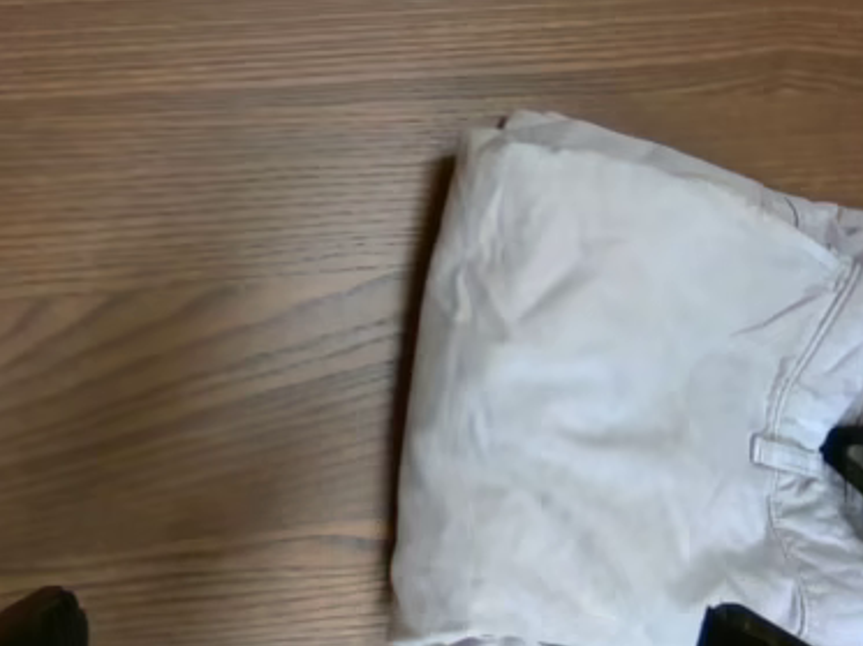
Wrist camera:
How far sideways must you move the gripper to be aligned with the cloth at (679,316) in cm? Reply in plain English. 13.1 centimetres to the right or so.
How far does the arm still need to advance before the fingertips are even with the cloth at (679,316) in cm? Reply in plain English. I'd say 25.4 centimetres.
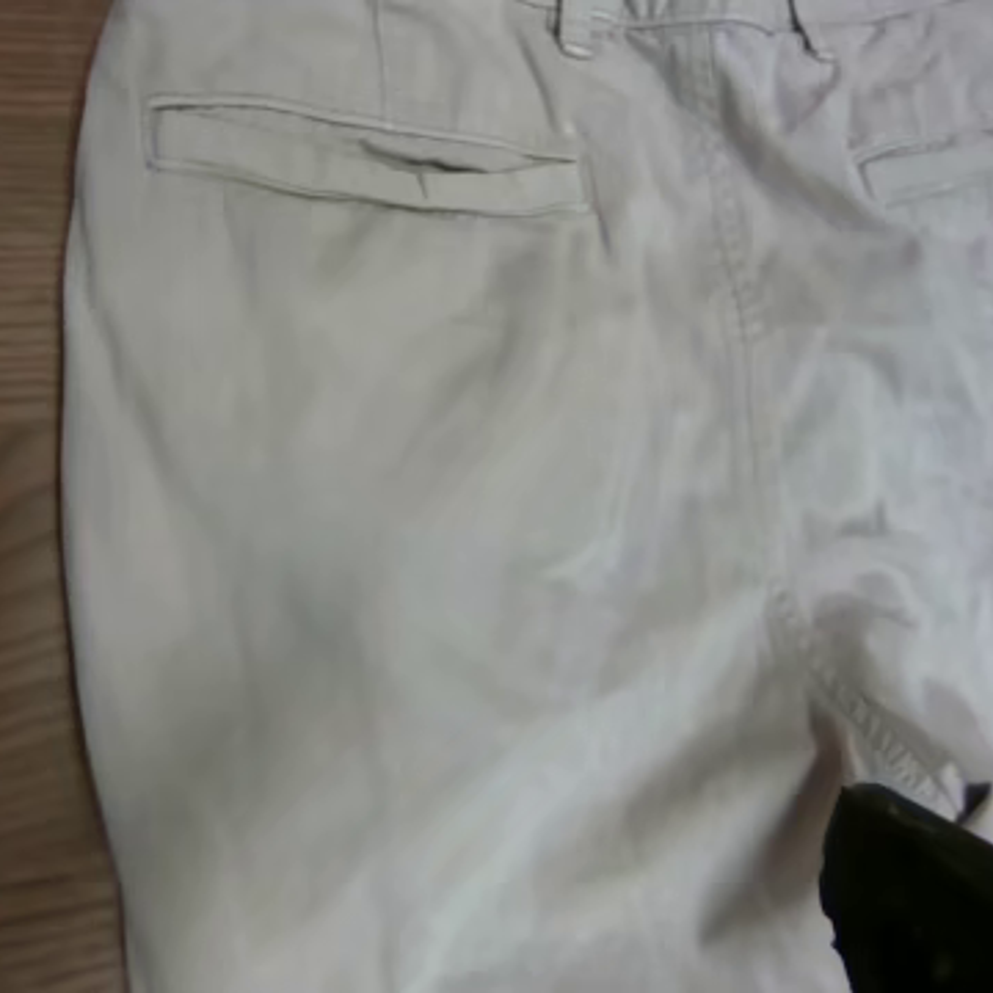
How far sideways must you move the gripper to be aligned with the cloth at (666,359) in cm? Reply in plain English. 9.4 centimetres to the right or so.
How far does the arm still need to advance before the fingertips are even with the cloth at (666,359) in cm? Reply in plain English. I'd say 24.1 centimetres.
